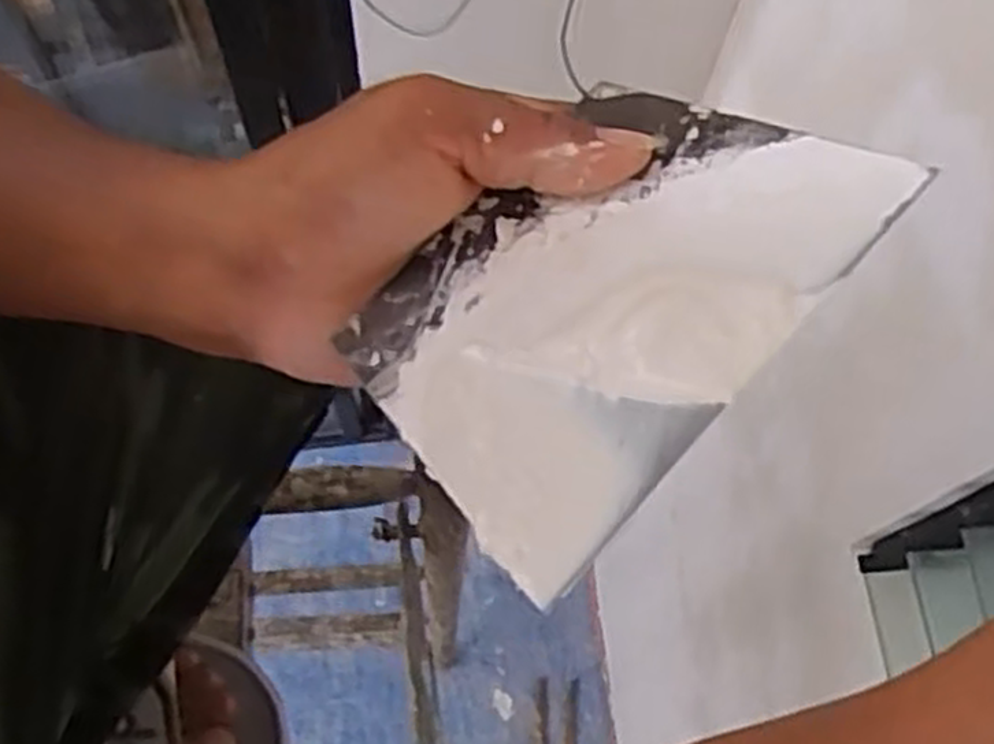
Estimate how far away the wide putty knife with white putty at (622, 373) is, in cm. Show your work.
Opposite edges: (924, 165), (534, 606)
True size ≈ 15.1 cm
Size in pixels = sqrt((924 - 534)^2 + (606 - 165)^2) = 589 px
Focal length ≈ 1060 px
Distance = focal length * true size / size in pixels = 1060 * 15.1 / 589 = 27.2 cm
